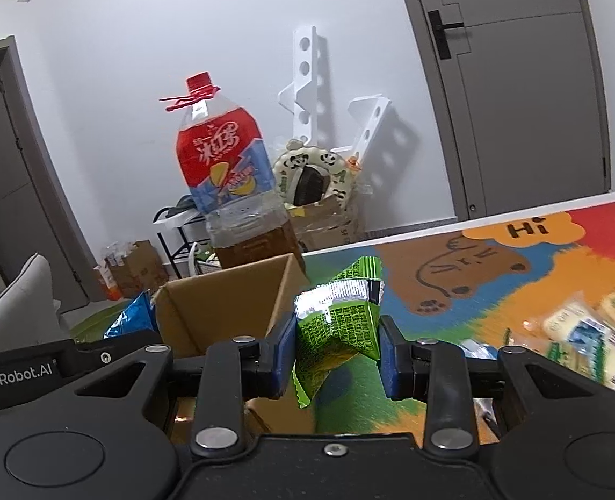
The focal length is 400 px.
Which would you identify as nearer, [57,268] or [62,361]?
[62,361]

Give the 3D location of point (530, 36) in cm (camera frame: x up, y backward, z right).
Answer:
(94.9, -140.6, 98.8)

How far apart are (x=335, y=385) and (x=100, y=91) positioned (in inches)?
95.21

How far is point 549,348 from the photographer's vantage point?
23.3cm

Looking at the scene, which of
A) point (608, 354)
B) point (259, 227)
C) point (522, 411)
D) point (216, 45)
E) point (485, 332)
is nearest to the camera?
point (522, 411)

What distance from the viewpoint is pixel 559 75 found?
4.747ft

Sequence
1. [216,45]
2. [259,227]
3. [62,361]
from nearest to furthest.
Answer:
[62,361] < [259,227] < [216,45]

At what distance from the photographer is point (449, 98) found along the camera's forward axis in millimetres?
1659

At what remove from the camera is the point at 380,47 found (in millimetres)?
1629

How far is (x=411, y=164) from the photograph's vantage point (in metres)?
1.858

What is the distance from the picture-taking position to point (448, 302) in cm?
39.1

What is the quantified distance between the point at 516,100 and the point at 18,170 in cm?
308.6

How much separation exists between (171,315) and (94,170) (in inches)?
94.40

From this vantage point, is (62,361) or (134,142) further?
(134,142)

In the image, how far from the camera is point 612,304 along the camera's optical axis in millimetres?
261

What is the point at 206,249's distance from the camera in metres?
1.967

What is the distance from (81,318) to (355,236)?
2018mm

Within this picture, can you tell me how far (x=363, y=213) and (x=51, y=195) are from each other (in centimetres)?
207.6

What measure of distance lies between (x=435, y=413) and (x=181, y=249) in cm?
244.1

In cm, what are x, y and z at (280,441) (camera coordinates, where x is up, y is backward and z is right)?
(-3.1, -6.0, -0.5)

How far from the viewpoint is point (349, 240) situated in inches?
70.60

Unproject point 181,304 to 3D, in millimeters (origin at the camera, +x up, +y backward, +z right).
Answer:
(-59, -413, -135)
